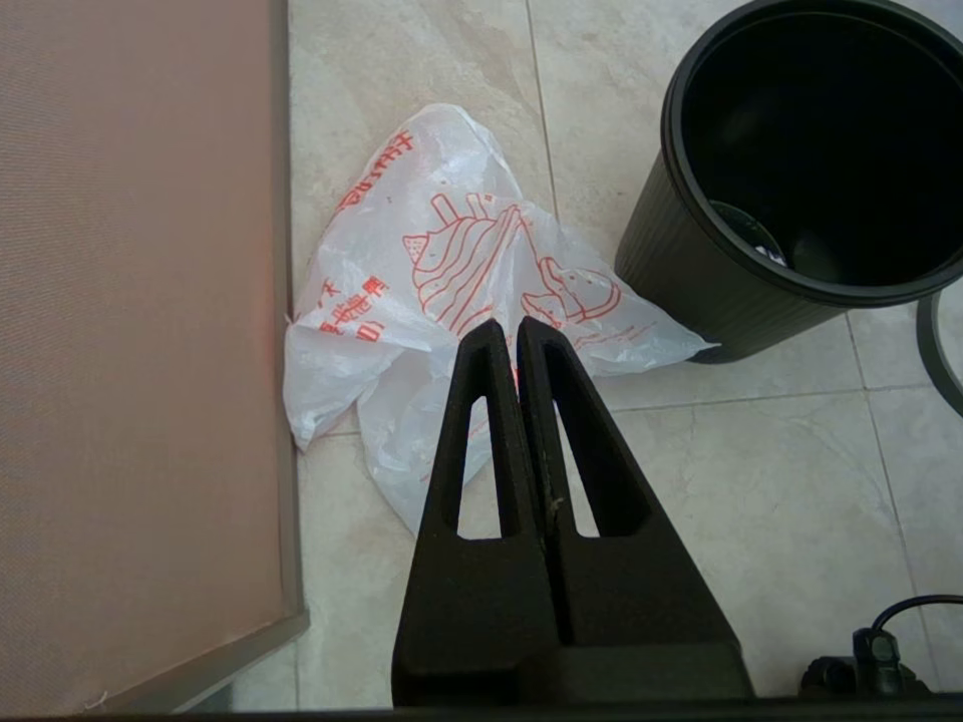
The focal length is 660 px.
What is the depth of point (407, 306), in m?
0.622
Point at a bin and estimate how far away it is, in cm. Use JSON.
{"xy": [829, 170], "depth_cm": 63.3}
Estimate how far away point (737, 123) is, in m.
0.628
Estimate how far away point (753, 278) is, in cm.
44.4
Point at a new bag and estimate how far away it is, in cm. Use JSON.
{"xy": [457, 302], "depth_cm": 64.4}
